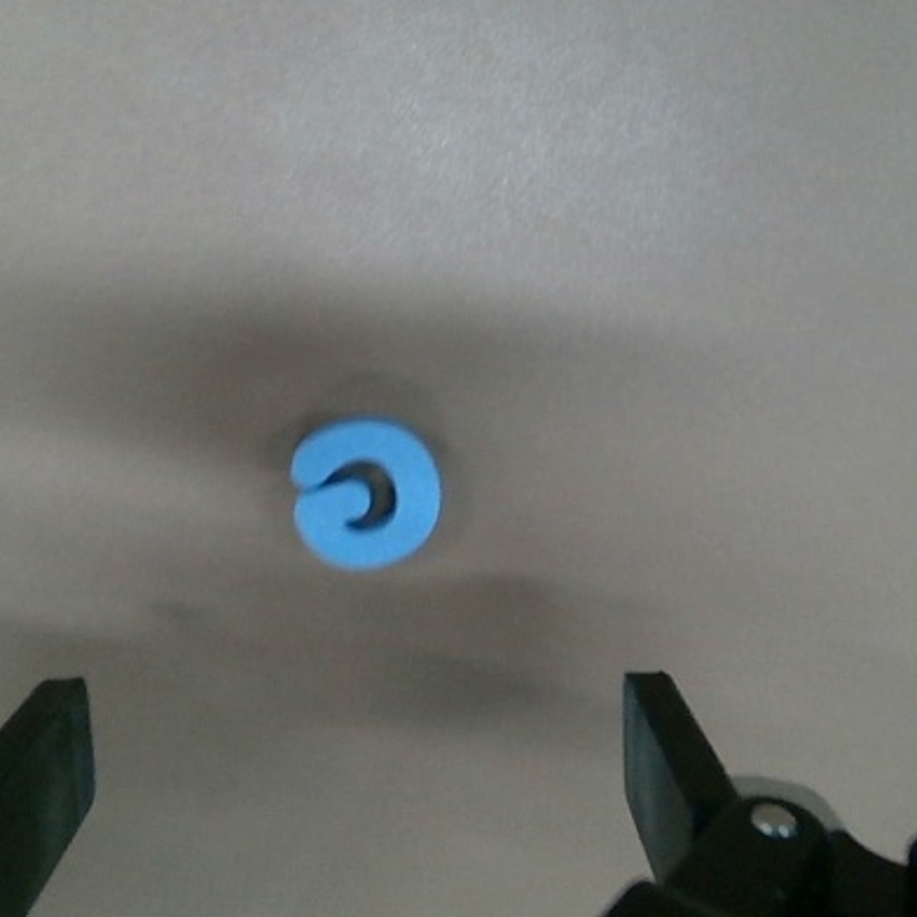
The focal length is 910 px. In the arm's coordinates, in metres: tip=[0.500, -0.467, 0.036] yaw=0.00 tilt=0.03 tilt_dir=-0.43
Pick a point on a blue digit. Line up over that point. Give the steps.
Blue digit: pixel (338, 525)
Going straight down, the gripper lands at: (365, 586)
Offset right in the picture ≈ -0.006 m
Offset up in the picture ≈ 0.017 m
Picture right, in the arm's axes = (cos(yaw), sin(yaw)) = (cos(0.00), sin(0.00)) = (1.000, 0.000)
Picture up, in the arm's axes = (-sin(yaw), cos(yaw)) = (0.000, 1.000)
Move = offset right × picture right + offset up × picture up = -0.006 × (1.000, 0.000) + 0.017 × (0.000, 1.000) = (-0.006, 0.017) m
Target = tip + move = (0.500, -0.467) + (-0.006, 0.017) = (0.494, -0.450) m
Length of the move = √((-0.006)² + 0.017²) = 0.018 m
Already lined up (within 0.02 m)? 0.018 < 0.02, so yes
